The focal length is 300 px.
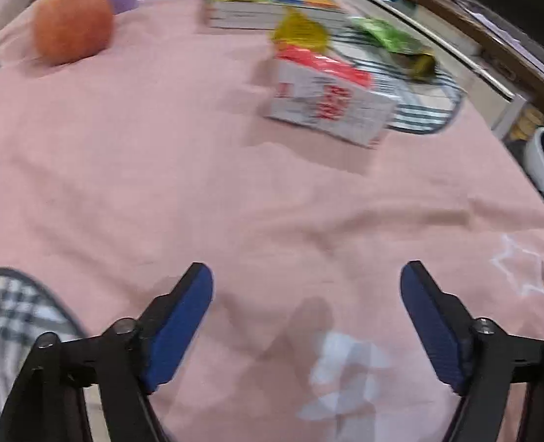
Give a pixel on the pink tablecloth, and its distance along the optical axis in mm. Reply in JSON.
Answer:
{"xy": [220, 198], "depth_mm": 168}

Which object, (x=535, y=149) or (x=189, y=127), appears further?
(x=535, y=149)

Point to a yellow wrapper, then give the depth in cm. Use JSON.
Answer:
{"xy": [301, 31], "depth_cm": 21.5}

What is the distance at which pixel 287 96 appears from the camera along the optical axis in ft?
0.63

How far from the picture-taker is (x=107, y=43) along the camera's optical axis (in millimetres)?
239

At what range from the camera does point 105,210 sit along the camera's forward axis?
0.502 ft

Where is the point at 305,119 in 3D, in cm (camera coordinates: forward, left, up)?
(20.5, -2.3, 7.2)

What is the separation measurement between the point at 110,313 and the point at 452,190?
231mm

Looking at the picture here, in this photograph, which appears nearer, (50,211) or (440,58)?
(50,211)

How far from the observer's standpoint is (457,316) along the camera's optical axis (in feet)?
0.25

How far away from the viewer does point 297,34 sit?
0.713ft

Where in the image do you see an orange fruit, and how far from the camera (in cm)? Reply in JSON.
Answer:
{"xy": [73, 23], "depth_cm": 19.2}

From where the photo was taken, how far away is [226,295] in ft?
0.46

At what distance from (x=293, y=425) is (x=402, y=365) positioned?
6.1 centimetres

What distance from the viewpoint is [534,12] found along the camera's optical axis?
60.1cm

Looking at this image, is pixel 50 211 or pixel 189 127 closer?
pixel 50 211

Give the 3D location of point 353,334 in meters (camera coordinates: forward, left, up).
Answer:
(0.136, -0.038, -0.055)

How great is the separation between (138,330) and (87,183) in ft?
0.40

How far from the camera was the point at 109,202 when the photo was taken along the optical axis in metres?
0.16

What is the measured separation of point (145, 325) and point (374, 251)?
125 mm

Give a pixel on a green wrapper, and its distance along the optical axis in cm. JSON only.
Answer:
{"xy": [390, 43], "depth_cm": 27.8}
